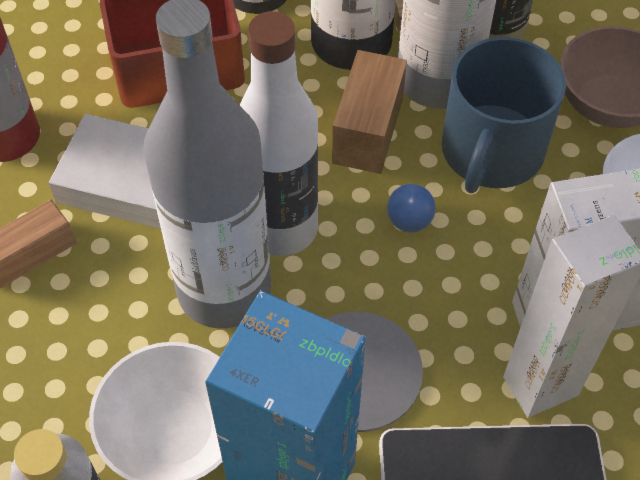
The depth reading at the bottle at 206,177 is 65 centimeters.
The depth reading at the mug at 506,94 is 91 centimeters.
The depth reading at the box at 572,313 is 64 centimeters.
